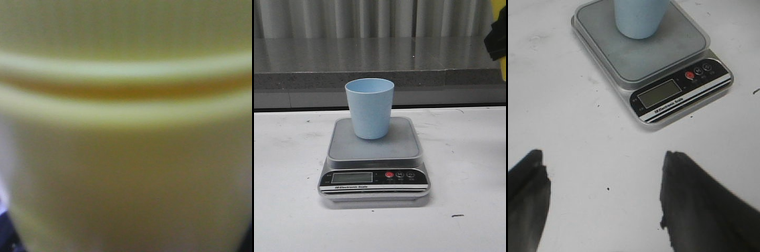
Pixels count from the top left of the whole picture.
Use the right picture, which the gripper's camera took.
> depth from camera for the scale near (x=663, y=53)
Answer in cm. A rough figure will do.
42
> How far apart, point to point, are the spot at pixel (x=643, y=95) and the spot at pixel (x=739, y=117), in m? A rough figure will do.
0.13
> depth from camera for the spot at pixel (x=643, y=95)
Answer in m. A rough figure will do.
0.40
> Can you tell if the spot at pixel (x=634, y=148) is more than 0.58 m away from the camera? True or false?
False
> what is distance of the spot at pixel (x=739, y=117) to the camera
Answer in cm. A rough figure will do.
43
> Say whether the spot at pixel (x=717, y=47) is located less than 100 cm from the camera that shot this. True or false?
True
